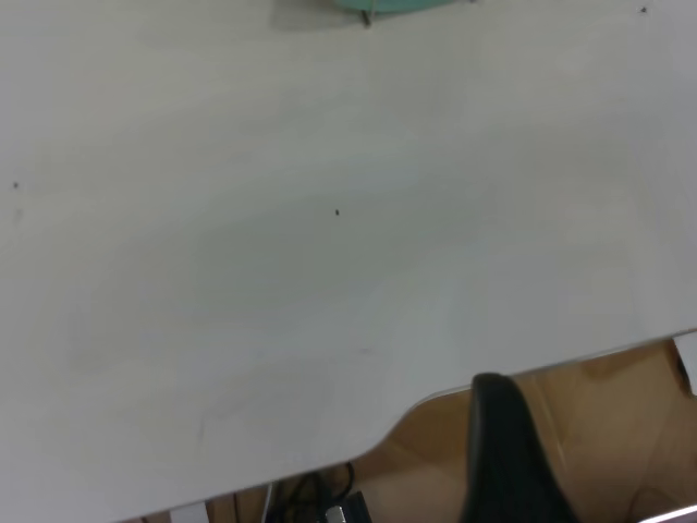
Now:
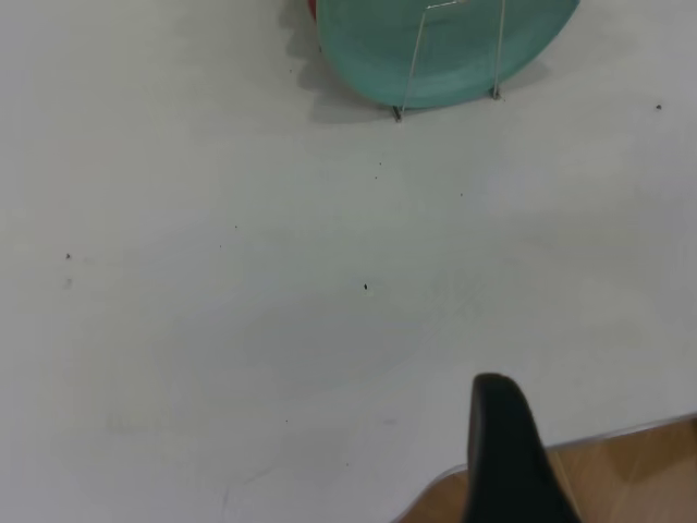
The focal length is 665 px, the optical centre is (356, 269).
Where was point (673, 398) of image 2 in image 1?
[649, 319]
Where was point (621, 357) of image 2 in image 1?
[599, 280]
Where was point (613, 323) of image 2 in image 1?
[592, 244]
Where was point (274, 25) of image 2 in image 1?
out of view
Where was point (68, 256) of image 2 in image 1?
[15, 184]
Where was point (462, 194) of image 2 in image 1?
[438, 109]
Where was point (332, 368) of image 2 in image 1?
[305, 299]
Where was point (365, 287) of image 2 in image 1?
[336, 212]
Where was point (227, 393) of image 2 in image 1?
[196, 327]
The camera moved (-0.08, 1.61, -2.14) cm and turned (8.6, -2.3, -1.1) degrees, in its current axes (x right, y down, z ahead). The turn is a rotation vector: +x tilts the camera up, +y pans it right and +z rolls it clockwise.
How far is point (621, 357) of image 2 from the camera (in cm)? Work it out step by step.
In image 1: (599, 280)
Lens distortion: small
Without the rotation = (599, 280) rotated by (-8.6, 2.3, 1.1) degrees = (632, 387)
Disparity in y = 387 - 357 = 30 px
Pixels from centre = 387 - 269 = 118 px
Depth = (focal length * move down - pixels from centre * move ahead) / disparity = (665 * 1.61 - 118 * (-2.14)) / 30 = (1070.65 - (-252.52)) / 30 = 1323.17 / 30 = 44.1 cm
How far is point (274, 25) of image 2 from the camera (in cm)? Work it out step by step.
In image 1: out of view, so can't triangulate
Depth by eye ~ 58.7 cm
